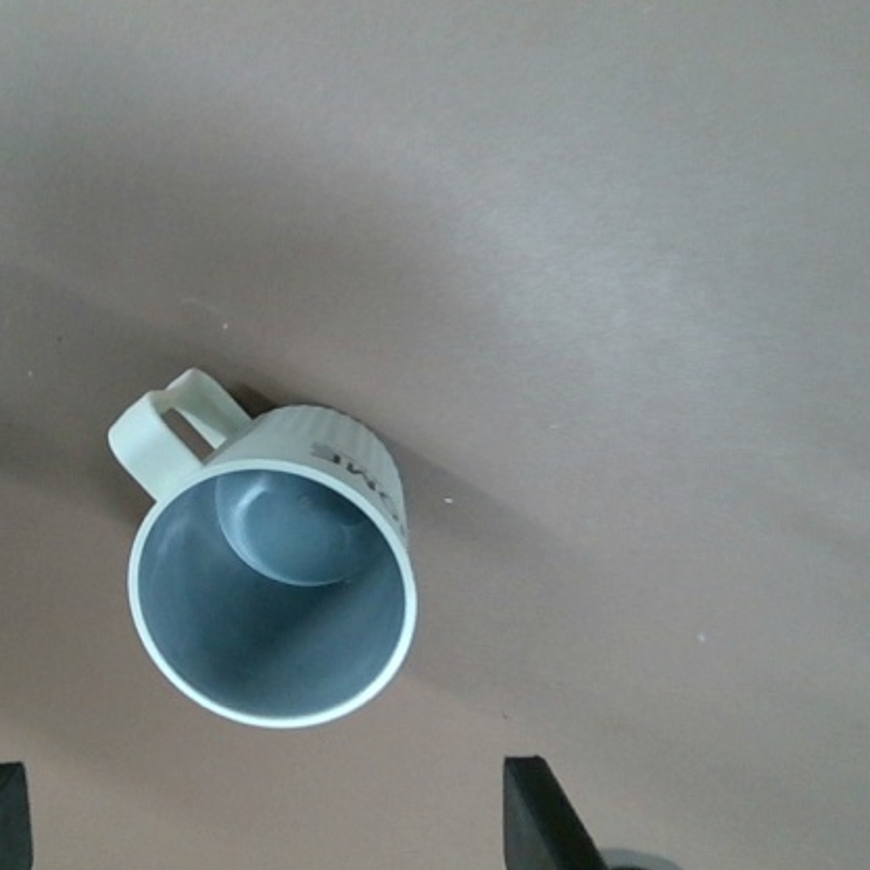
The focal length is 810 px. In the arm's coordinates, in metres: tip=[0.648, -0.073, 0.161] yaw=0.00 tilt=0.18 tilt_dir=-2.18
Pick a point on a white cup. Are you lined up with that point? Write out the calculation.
White cup: at (268, 576)
Going straight down, the gripper lands at: (333, 522)
Error right in the image ~ -0.026 m
Error up in the image ~ -0.023 m
Image right, in the arm's axes = (cos(yaw), sin(yaw)) = (cos(0.00), sin(0.00)) = (1.000, 0.000)
Image up, in the arm's axes = (-sin(yaw), cos(yaw)) = (0.000, 1.000)
Move = error right * image right + error up * image up = -0.026 * (1.000, 0.000) + (-0.023) * (0.000, 1.000) = (-0.026, -0.023) m
Target = tip + move = (0.648, -0.073) + (-0.026, -0.023) = (0.622, -0.096) m
Distance to move = sqrt((-0.026)**2 + (-0.023)**2) = 0.035 m
Lined up (within 0.02 m)? 0.035 >= 0.02, so no
